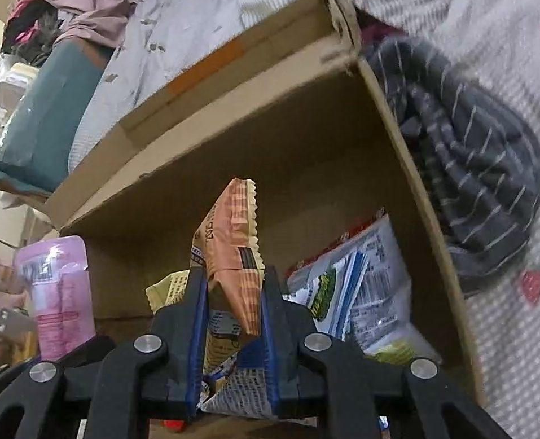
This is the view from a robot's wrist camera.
Q: Say which is more distant from the camera: the tan snack packet near <232, 243> or the surface at <20, 356>.
A: the surface at <20, 356>
Q: With the surface at <170, 359> as zero, what's the depth of the surface at <27, 310>? Answer in cm.
A: 173.2 centimetres
Q: How far off is the surface at <387, 140> from whoever took this picture? Answer in cm.
A: 24.6 centimetres
Q: Guess how far the surface at <444, 92> is from the lens. Answer in cm.
A: 21.6 centimetres
Q: Guess how far the surface at <49, 308> is from the lens. Answer in cm.
A: 17.8 centimetres
